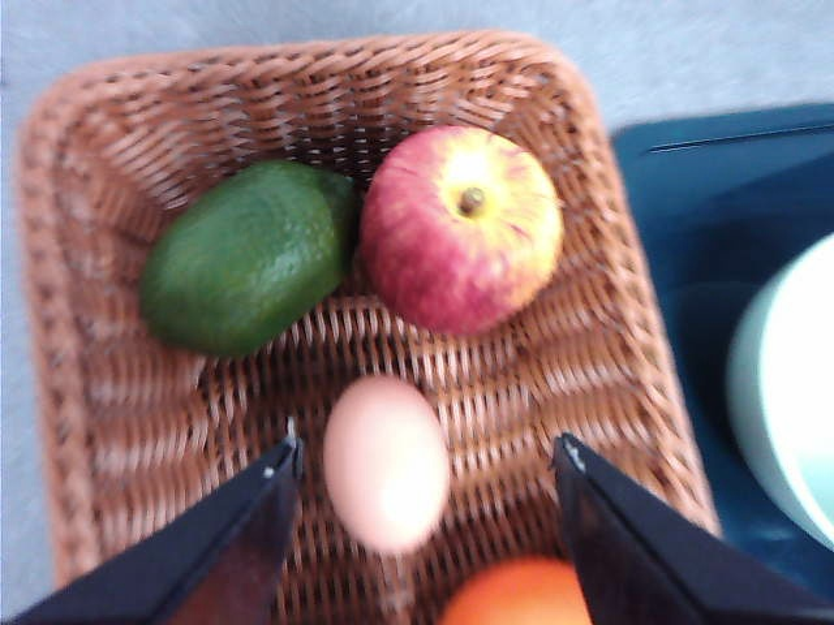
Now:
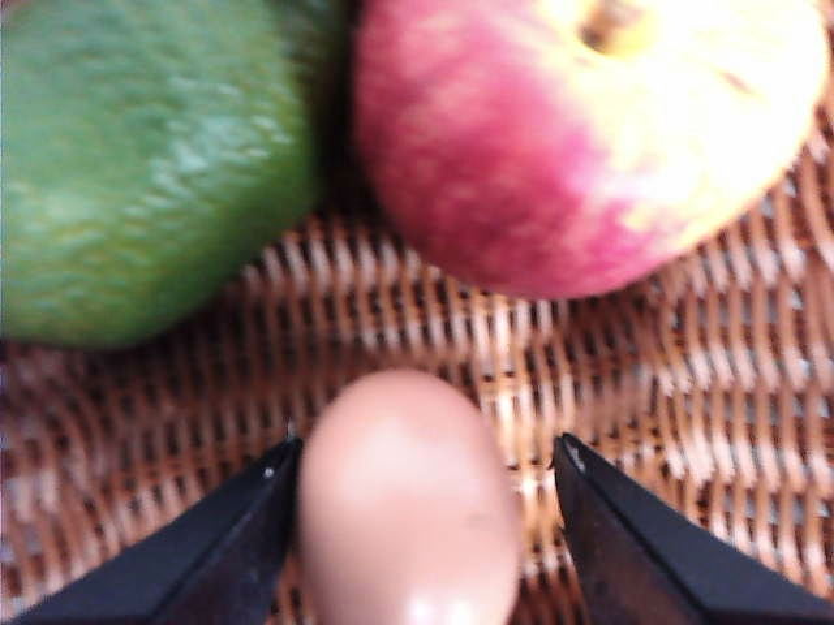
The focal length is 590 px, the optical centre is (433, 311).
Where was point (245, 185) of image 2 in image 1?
[310, 272]
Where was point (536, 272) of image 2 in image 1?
[442, 309]
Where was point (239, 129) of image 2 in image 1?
[311, 247]
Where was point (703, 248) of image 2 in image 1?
[544, 312]
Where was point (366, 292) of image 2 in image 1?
[362, 340]
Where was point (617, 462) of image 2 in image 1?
[512, 447]
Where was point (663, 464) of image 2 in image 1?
[539, 447]
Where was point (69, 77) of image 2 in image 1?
[243, 224]
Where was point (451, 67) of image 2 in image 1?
[403, 222]
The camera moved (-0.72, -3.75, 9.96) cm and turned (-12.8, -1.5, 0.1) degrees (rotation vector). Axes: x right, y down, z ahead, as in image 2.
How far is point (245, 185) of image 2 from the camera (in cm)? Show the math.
Same point in image 1: (310, 272)
Lens distortion: small
Without the rotation = (310, 272) rotated by (12.8, 1.5, -0.1) degrees = (321, 136)
Disparity in x = 321 - 245 = 76 px
Pixels from centre = 321 - 433 = -112 px
Depth = (focal length · move right - pixels from centre · move ahead) / disparity = (590 · (-0.72) - (-112) · 9.96) / 76 = (-424.8 - (-1115.52)) / 76 = 690.72 / 76 = 9.1 cm
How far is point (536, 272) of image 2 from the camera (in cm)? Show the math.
Same point in image 1: (442, 309)
Lens distortion: small
Without the rotation = (442, 309) rotated by (12.8, 1.5, -0.1) degrees = (458, 175)
Disparity in y = 175 - 272 = -97 px
Pixels from centre = 175 - 311 = -136 px
Depth = (focal length · move down - pixels from centre · move ahead) / disparity = (590 · (-3.75) - (-136) · 9.96) / (-97) = (-2212.5 - (-1354.56)) / (-97) = -857.94 / (-97) = 8.8 cm
